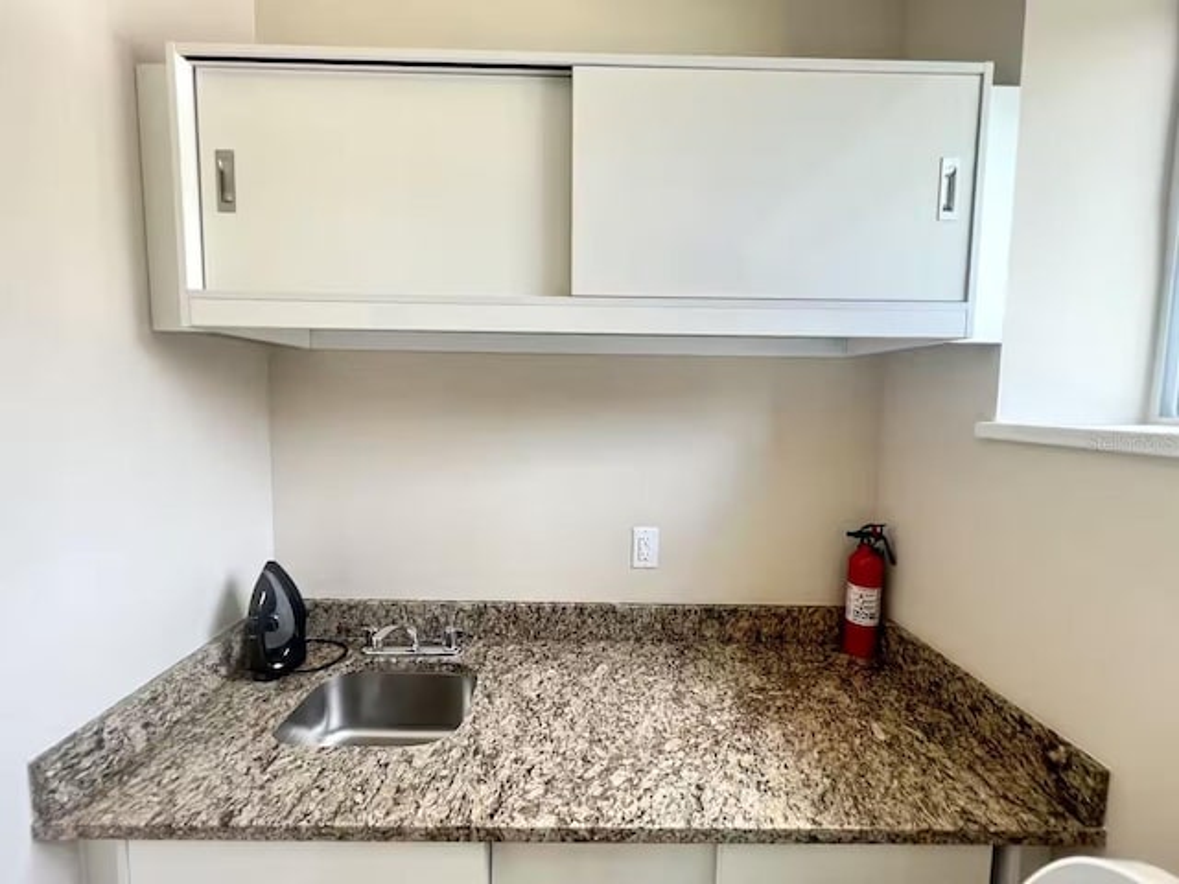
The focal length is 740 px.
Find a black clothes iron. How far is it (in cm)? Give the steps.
Pixel: (275, 625)
Endpoints: (273, 678), (277, 562)
Size in the image = √((277 − 273)² + (678 − 562)²) = 116 px
Real size ≈ 26.9 cm
Depth = focal length × real size / size in the image = 740 × 26.9 / 116 = 171.6 cm
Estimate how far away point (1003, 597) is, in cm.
144.6
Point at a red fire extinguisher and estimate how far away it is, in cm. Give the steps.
Pixel: (864, 592)
Endpoints: (859, 660), (872, 525)
Size in the image = √((872 − 859)² + (660 − 525)²) = 136 px
Real size ≈ 33.6 cm
Depth = focal length × real size / size in the image = 740 × 33.6 / 136 = 182.8 cm
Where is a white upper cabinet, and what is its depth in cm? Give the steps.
Pixel: (566, 201)
Endpoints: (146, 194), (1008, 209)
Size in the image = √((1008 − 146)² + (209 − 194)²) = 862 px
Real size ≈ 164.4 cm
Depth = focal length × real size / size in the image = 740 × 164.4 / 862 = 141.1 cm
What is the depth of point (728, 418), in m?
1.917
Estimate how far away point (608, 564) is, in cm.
194.2
